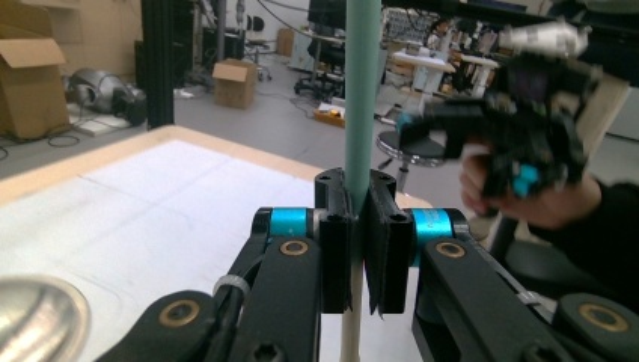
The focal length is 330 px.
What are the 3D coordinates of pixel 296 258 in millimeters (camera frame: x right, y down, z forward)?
(-5, 16, 68)

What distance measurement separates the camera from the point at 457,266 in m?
0.066

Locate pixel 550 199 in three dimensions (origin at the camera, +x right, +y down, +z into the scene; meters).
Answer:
(0.210, 0.017, 0.295)

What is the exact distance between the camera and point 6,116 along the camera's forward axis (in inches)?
66.89

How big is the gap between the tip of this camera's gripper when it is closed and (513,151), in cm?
17.6

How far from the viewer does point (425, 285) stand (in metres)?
0.073

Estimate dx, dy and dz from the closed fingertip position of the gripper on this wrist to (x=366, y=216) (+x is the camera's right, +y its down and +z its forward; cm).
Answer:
(0.4, 0.3, -1.9)

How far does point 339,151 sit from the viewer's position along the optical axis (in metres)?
2.451

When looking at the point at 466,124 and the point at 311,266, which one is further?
the point at 466,124

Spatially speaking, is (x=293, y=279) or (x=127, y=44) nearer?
(x=293, y=279)

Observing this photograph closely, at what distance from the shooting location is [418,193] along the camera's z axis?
2.071 meters

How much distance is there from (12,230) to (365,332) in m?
0.388

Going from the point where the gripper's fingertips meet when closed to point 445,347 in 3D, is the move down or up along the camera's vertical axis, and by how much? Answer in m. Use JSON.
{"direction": "down", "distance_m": 0.030}

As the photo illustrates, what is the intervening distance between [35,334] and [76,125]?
7.331ft

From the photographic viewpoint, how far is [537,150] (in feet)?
0.709

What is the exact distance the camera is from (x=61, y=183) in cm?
43.8

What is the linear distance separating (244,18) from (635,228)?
3865 millimetres

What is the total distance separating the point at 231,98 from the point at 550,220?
2.876m

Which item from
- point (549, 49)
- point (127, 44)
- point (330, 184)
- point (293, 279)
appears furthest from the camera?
point (127, 44)

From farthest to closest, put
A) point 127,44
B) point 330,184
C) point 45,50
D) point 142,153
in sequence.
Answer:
point 127,44, point 45,50, point 142,153, point 330,184

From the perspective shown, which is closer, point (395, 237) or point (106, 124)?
point (395, 237)

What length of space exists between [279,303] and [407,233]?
0.124 feet

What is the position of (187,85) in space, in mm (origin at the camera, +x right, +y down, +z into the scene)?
(-1319, -956, 3256)

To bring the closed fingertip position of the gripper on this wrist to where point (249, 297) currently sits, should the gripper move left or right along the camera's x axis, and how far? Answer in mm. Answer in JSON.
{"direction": "left", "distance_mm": 22}

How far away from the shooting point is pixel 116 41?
106.18 inches

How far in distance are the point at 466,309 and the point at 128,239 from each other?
1.311 feet

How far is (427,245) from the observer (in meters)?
0.072
